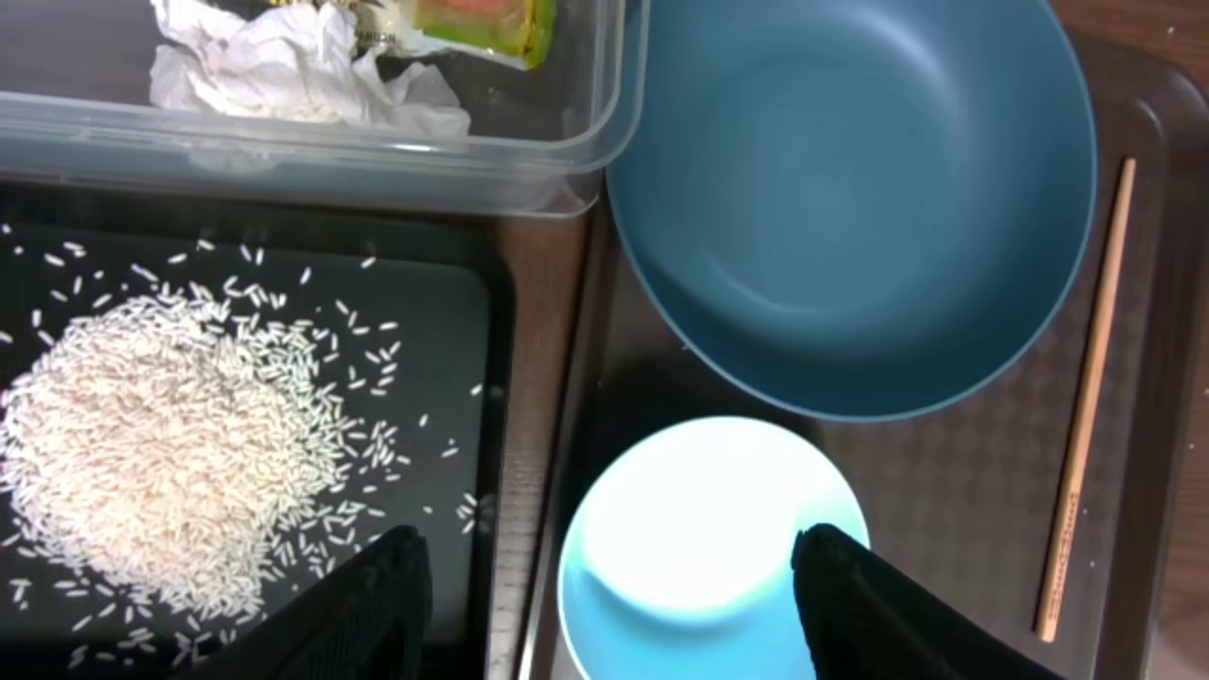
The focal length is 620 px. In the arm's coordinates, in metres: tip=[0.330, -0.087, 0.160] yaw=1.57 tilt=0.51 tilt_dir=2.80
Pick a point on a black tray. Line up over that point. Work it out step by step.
Black tray: at (435, 286)
Spot straight below the gripper: (533, 427)
Error right in the picture ~ -0.042 m
Error up in the picture ~ 0.058 m
Picture right, in the arm's axes = (cos(yaw), sin(yaw)) = (cos(1.57), sin(1.57)) = (0.001, 1.000)
Picture up, in the arm's axes = (-sin(yaw), cos(yaw)) = (-1.000, 0.001)
Move = error right * picture right + error up * picture up = -0.042 * (0.001, 1.000) + 0.058 * (-1.000, 0.001) = (-0.058, -0.042) m
Goal = tip + move = (0.330, -0.087) + (-0.058, -0.042) = (0.272, -0.129) m
Distance to move = sqrt((-0.058)**2 + (-0.042)**2) = 0.072 m
Lined up before the move (within 0.02 m)? 0.072 >= 0.02, so no
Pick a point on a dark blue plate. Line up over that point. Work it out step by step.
Dark blue plate: at (854, 170)
Spot straight below the gripper: (533, 427)
Error right in the picture ~ 0.144 m
Error up in the picture ~ 0.117 m
Picture right, in the arm's axes = (cos(yaw), sin(yaw)) = (cos(1.57), sin(1.57)) = (0.001, 1.000)
Picture up, in the arm's axes = (-sin(yaw), cos(yaw)) = (-1.000, 0.001)
Move = error right * picture right + error up * picture up = 0.144 * (0.001, 1.000) + 0.117 * (-1.000, 0.001) = (-0.117, 0.144) m
Goal = tip + move = (0.330, -0.087) + (-0.117, 0.144) = (0.213, 0.057) m
Distance to move = sqrt((-0.117)**2 + 0.144**2) = 0.186 m
Lined up before the move (within 0.02 m)? 0.186 >= 0.02, so no
